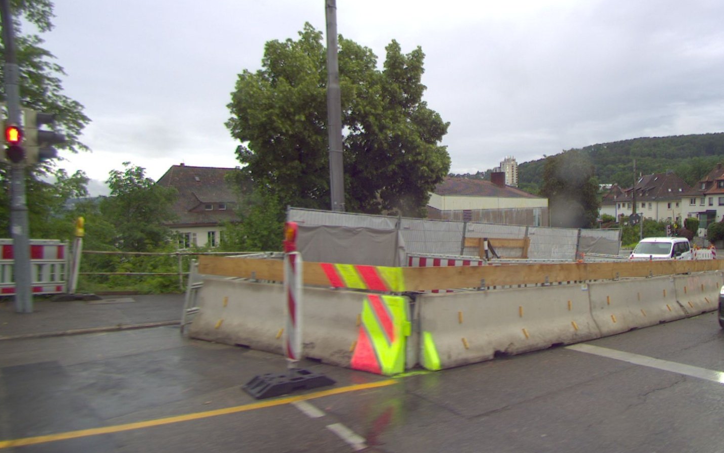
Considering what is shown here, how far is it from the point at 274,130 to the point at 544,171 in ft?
219

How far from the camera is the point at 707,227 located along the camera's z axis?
70212mm

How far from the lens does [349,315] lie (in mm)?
5881

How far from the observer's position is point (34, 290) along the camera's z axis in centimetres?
974

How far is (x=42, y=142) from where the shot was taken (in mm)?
8718

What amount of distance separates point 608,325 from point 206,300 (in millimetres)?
6288

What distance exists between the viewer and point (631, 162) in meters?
51.6

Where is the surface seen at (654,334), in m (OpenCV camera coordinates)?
(5.13, 1.83, 8.27)

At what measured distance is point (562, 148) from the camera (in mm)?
73489

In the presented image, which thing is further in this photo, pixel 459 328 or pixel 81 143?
pixel 81 143

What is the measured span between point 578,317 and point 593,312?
0.48m

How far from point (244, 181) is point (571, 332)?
10.7 m

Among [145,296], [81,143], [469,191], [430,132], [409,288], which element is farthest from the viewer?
[469,191]

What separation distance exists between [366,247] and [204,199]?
43440 millimetres

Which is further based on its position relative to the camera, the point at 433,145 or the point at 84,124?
the point at 433,145

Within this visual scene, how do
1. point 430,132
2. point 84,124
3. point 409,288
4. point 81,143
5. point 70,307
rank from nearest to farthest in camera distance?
point 409,288 → point 70,307 → point 84,124 → point 81,143 → point 430,132

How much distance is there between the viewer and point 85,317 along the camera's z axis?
894 centimetres

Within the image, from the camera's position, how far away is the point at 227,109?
1409 cm

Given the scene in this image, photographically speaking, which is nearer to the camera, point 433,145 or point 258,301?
point 258,301

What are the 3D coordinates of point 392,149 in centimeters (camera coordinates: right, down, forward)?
(98, -234, 1579)

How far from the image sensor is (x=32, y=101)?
1122 centimetres

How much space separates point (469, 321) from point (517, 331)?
2.94ft

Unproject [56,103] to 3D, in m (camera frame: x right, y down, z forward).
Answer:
(-6.69, -2.61, 11.70)
